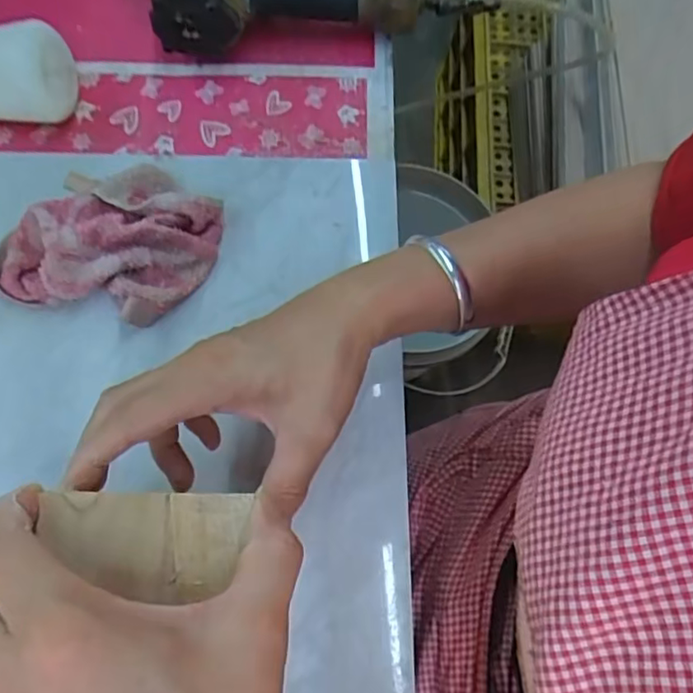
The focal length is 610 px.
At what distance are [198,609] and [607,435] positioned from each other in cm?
15.4

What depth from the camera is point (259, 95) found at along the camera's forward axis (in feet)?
1.512

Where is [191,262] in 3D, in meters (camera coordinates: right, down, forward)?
(-0.102, -0.056, 0.400)

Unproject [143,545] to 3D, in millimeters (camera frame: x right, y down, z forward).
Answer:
(-80, 78, 245)

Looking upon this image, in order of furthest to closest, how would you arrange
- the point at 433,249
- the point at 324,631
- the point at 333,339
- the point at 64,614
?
the point at 324,631, the point at 433,249, the point at 333,339, the point at 64,614

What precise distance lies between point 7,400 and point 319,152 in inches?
10.67

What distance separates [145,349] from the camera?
0.393m

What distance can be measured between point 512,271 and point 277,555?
19.1 cm

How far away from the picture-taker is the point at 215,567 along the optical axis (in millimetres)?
245

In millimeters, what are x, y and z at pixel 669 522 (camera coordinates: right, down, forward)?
(96, 52, 186)

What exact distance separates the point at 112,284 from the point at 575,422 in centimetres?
28.9

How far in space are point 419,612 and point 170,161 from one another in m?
0.348

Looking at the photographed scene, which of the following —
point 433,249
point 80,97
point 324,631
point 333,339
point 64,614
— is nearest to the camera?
point 64,614

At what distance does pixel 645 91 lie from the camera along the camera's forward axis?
59.4cm

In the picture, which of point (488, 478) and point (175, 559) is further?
point (488, 478)

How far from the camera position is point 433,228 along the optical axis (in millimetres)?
877

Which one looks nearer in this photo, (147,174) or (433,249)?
(433,249)

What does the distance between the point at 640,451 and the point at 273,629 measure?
0.136 m

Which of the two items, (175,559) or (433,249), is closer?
(175,559)

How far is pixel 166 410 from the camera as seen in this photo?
11.04 inches

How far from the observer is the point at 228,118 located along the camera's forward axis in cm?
45.4

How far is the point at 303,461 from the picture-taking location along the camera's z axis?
11.43 inches

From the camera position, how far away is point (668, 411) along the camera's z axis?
0.656 ft
